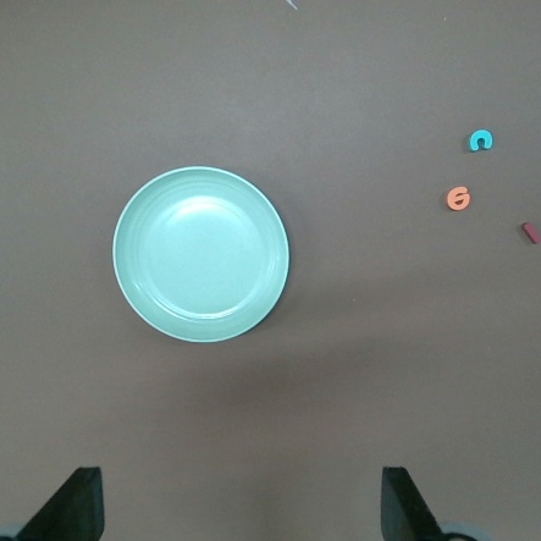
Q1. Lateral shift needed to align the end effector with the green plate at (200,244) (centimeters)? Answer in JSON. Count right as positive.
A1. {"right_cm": -7}

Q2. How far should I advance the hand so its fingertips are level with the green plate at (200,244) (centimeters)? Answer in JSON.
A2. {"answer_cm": 39}

